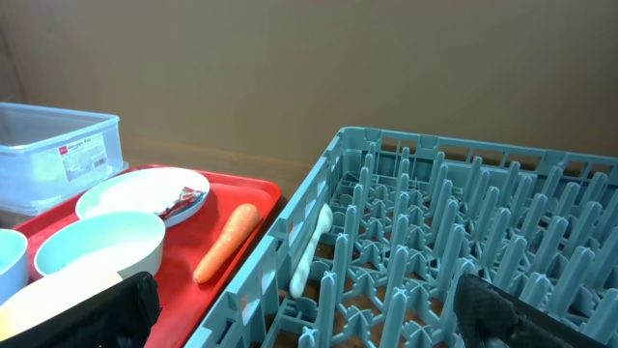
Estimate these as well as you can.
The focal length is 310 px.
1. hey which is further back, point [537, 324] or point [57, 245]
Point [57, 245]
2. hey which is further back, point [413, 87] or point [303, 120]
Point [303, 120]
3. hey which is further back, point [403, 79] or point [195, 38]
Point [195, 38]
4. Point [581, 78] — depth?
~0.464 meters
